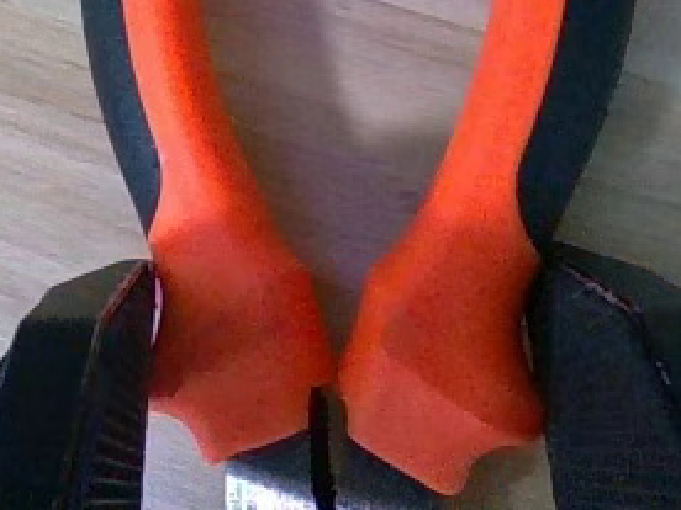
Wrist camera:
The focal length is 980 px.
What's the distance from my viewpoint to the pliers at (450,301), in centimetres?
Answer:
~9.4 centimetres
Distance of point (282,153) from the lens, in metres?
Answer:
~0.113 metres
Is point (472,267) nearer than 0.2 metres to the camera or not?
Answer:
yes
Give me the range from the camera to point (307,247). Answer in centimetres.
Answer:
~11.1 centimetres
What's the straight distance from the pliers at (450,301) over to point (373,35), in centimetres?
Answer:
~3.4 centimetres
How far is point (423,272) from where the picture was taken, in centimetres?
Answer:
~9.5 centimetres
